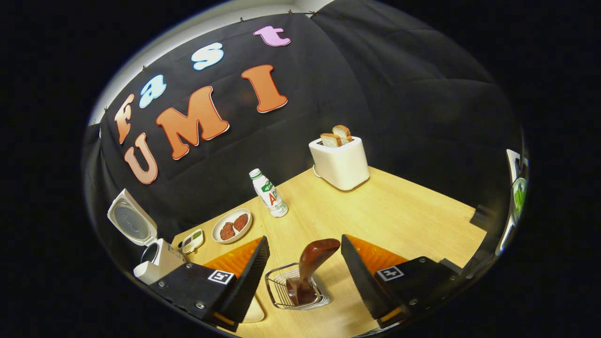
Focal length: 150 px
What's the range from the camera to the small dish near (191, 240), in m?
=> 0.507 m
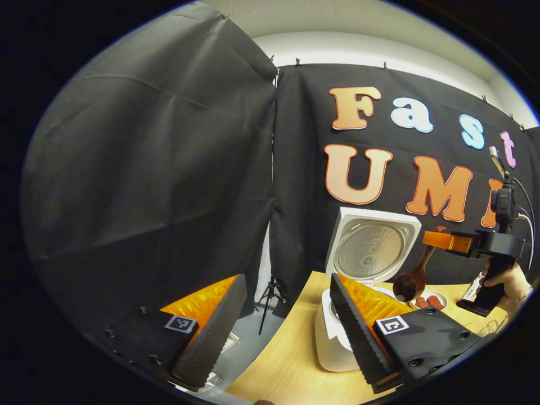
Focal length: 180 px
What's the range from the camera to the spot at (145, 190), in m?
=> 0.361 m
